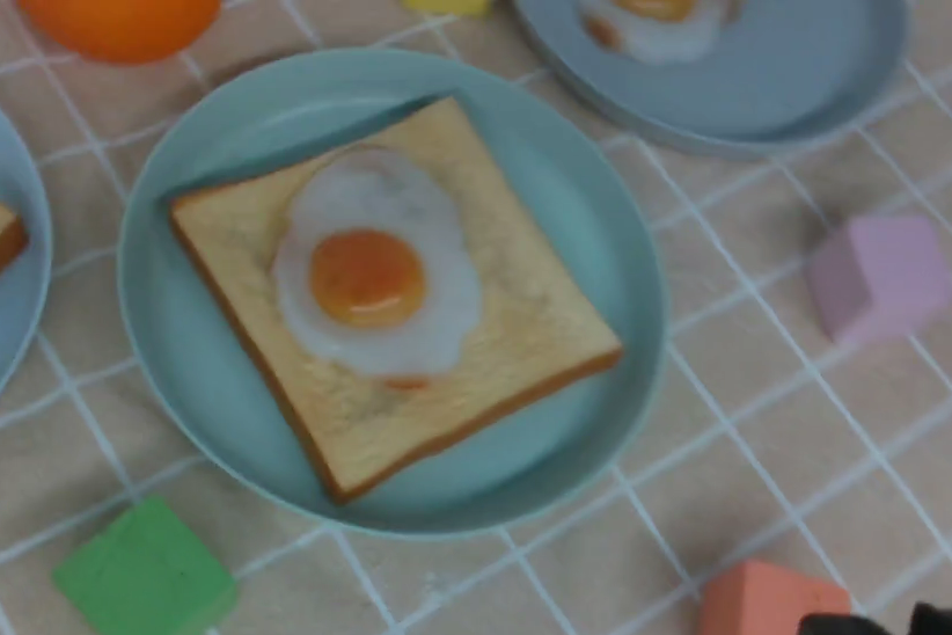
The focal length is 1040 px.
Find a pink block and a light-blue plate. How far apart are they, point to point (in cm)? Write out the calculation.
Pink block: at (878, 268), depth ~ 40.4 cm
Light-blue plate: at (317, 100), depth ~ 39.7 cm
Offset across the image ~ 22.3 cm
Depth offset = 40.4 - 39.7 = 0.7 cm
Straight-line distance = sqrt(offset across the image**2 + depth offset**2) = sqrt(22.3**2 + 0.7**2) = 22.3 cm
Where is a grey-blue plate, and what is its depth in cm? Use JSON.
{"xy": [796, 71], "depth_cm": 49.0}
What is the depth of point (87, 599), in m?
0.285
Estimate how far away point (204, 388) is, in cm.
34.7
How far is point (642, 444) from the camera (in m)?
0.385
